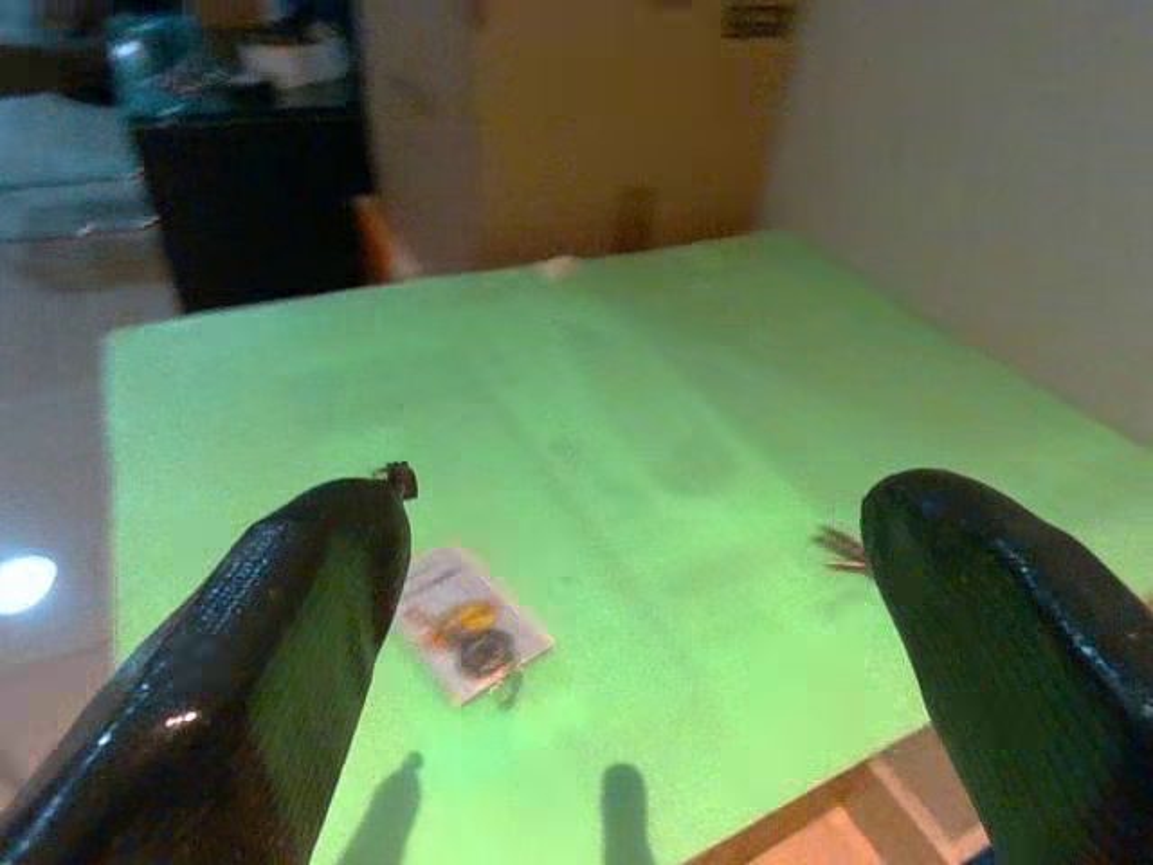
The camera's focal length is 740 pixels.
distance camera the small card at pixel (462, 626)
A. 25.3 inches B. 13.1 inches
B
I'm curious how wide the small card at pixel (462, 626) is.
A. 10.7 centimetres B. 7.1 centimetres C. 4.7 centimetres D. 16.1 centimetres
C
